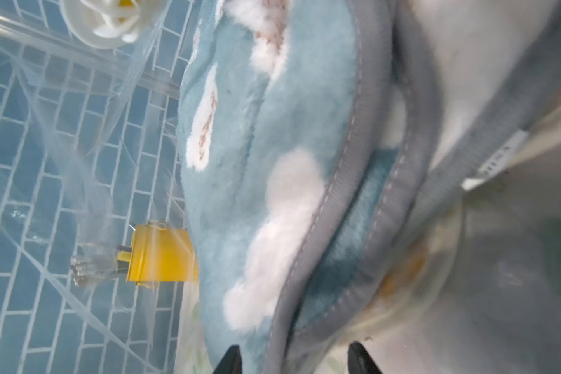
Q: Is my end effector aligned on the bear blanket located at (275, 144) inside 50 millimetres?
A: Nope
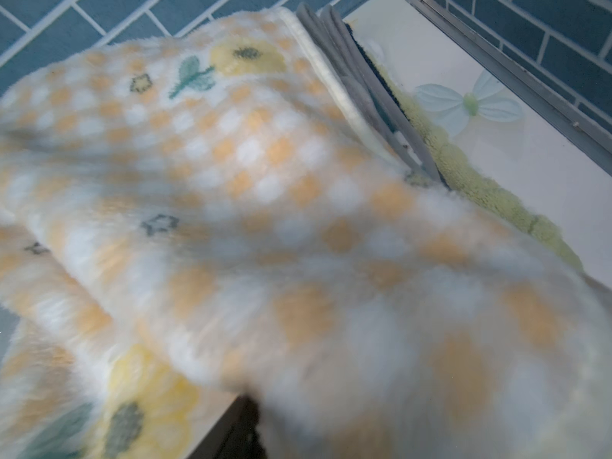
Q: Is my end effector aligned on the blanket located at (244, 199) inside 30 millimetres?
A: Nope
